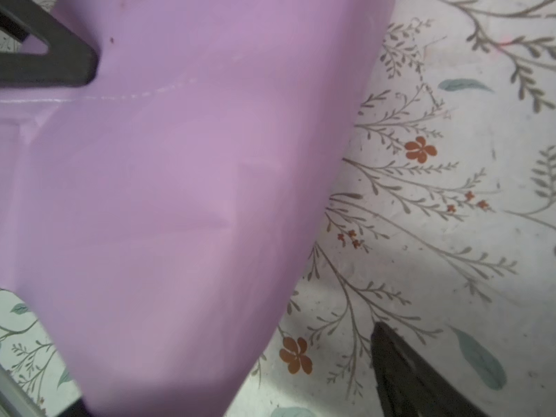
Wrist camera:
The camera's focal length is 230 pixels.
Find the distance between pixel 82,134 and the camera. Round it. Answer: Approximately 0.09m.
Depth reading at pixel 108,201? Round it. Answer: Approximately 0.07m.
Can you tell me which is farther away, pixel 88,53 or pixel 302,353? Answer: Pixel 302,353.
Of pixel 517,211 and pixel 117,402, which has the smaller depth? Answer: Pixel 117,402.
